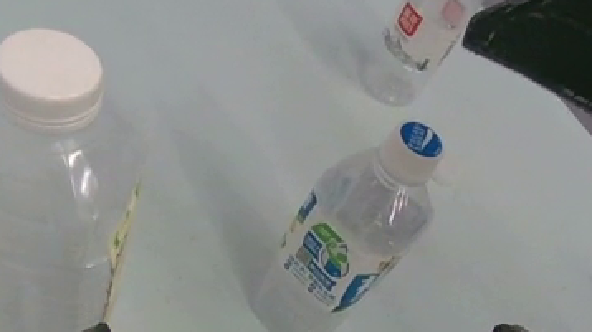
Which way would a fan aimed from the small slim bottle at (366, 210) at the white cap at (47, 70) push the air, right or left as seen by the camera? left
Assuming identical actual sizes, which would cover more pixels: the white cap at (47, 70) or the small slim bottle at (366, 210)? the white cap
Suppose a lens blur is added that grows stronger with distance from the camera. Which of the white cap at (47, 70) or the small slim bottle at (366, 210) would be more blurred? the small slim bottle
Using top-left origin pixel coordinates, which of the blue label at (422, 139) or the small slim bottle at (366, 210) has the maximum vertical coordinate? the small slim bottle
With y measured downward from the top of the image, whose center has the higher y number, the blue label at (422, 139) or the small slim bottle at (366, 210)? the small slim bottle
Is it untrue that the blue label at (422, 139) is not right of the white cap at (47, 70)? yes
